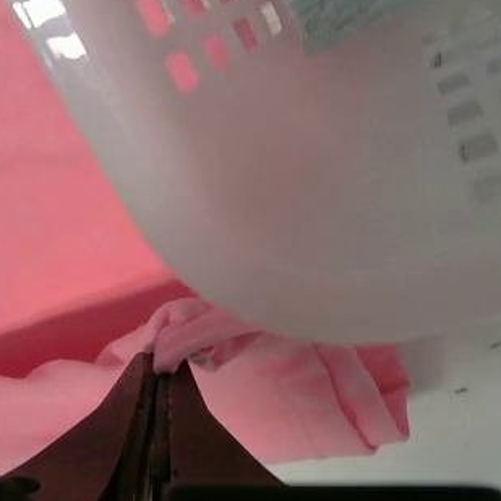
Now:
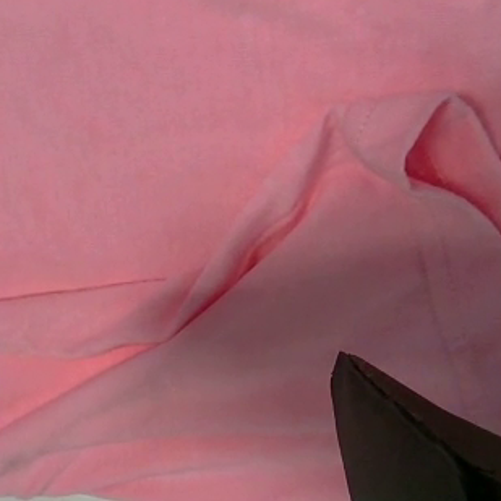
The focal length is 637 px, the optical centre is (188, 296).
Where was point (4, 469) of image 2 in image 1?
out of view
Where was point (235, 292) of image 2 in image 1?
hidden
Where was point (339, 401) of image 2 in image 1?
on the gripper
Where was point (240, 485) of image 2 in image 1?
out of view
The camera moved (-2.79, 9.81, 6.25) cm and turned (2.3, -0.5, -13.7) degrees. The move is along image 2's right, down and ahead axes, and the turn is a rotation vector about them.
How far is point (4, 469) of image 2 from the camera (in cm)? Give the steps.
Match in image 1: out of view, so can't triangulate
Depth by eye ≈ 29.9 cm
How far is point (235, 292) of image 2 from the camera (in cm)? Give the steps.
Match in image 1: hidden, so can't triangulate
Depth by eye ≈ 21.7 cm
